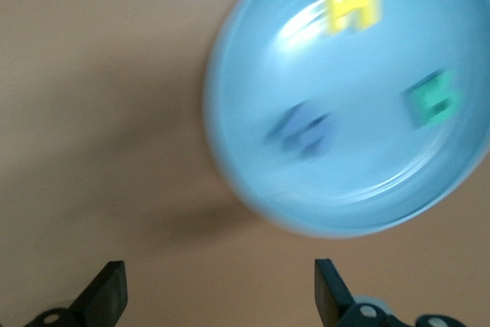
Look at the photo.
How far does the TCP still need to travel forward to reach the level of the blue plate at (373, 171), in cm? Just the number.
8.1
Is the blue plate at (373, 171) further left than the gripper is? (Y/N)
N
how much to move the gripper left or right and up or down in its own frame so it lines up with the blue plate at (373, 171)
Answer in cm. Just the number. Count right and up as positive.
11.1, 3.2
